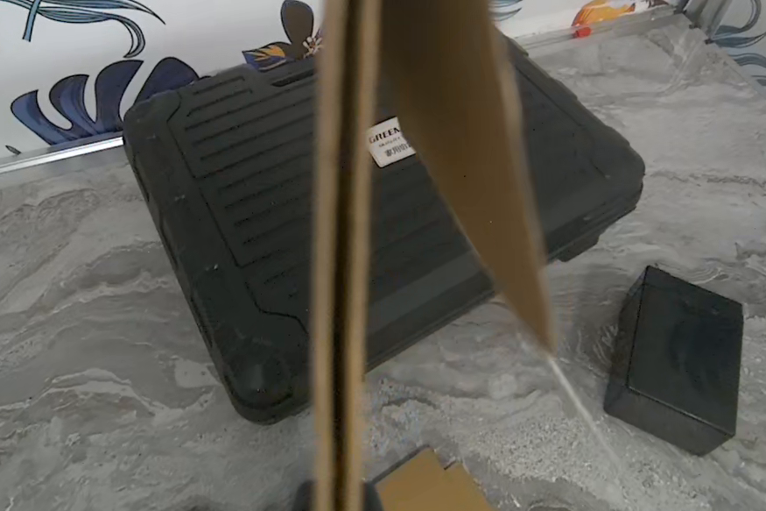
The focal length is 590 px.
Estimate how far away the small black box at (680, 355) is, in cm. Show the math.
Actual size ≈ 10.7 cm
Endpoints: (664, 438), (695, 286)
Size in the image = √((695 - 664)² + (438 - 286)²) = 155 px
Depth = focal length × actual size / size in the image = 590 × 10.7 / 155 = 40.7 cm
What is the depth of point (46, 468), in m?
0.392
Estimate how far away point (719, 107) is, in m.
0.633
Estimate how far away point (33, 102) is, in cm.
53.8
